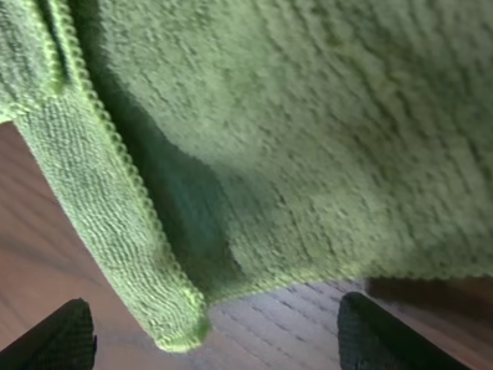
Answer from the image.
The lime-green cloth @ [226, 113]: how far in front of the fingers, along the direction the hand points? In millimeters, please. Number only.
10

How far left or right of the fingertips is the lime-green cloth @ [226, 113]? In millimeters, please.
right 4

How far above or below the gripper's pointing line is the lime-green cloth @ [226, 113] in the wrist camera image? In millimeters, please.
up 49

